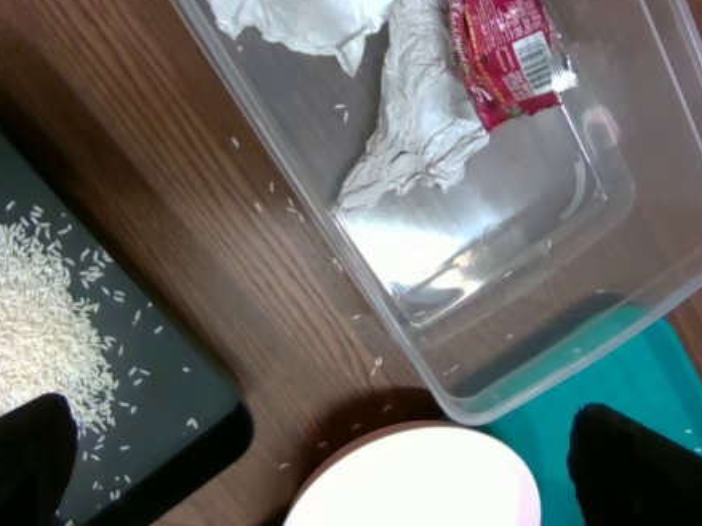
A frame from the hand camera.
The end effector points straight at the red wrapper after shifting 9.5 centimetres to the right and 4.6 centimetres up.
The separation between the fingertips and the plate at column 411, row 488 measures 31.5 centimetres.
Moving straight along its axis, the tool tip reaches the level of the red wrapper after 22.9 centimetres.
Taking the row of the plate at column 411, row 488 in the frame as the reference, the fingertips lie above it.
